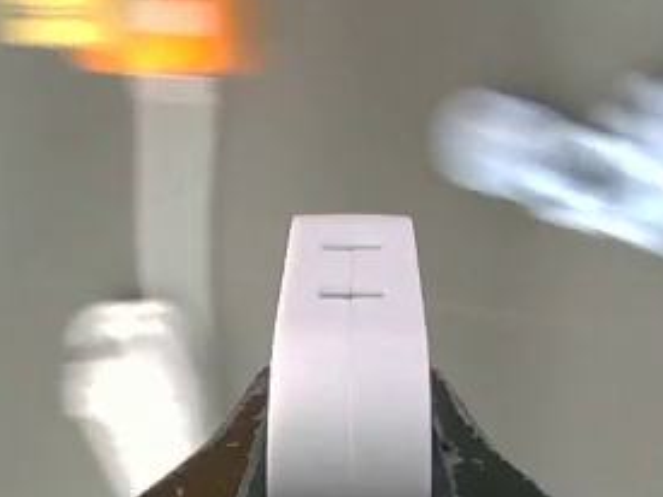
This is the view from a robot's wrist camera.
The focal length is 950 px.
Measured from the camera, is the spot at column 239, row 158 farther than the spot at column 652, row 211? Yes or no?
Answer: yes
Measured from the camera, is the spot at column 100, row 179 farther than the spot at column 505, row 259? Yes or no?
Answer: yes
Can you tell how far the spot at column 572, row 437 is from the camera?
Answer: around 37.5 cm
Find the depth of the spot at column 345, row 124.
Answer: around 39.8 cm
